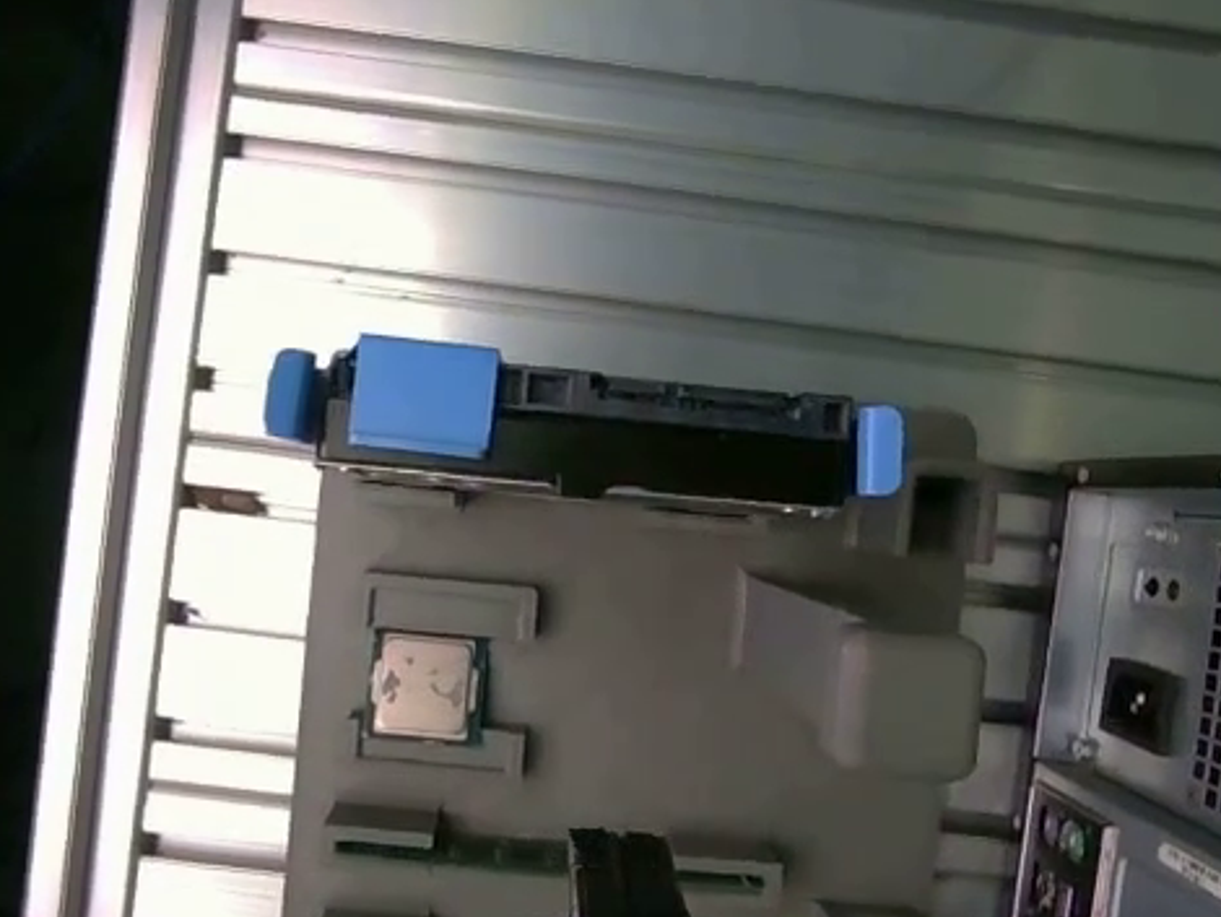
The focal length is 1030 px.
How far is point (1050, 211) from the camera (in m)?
0.351
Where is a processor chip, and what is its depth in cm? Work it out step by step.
Position in the image: (424, 681)
Endpoints: (372, 684), (475, 690)
Size in the image = sqrt((475 - 372)**2 + (690 - 684)**2) = 103 px
Physical size ~ 3.4 cm
Distance = focal length * physical size / size in the image = 1030 * 3.4 / 103 = 34.0 cm
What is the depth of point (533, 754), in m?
0.341
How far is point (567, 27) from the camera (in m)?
0.347
